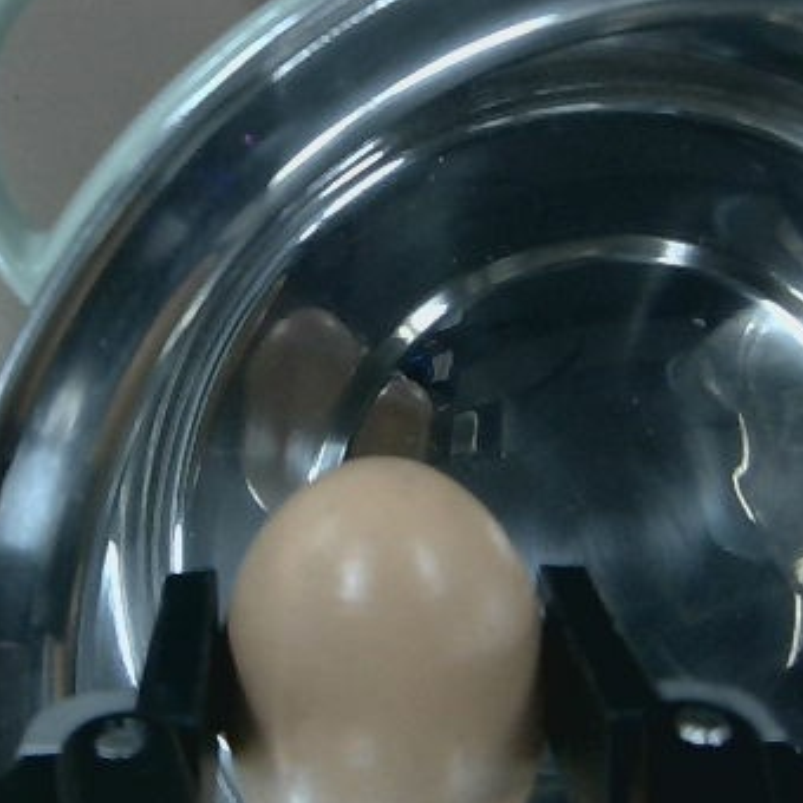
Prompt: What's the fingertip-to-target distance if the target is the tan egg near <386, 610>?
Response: 28mm

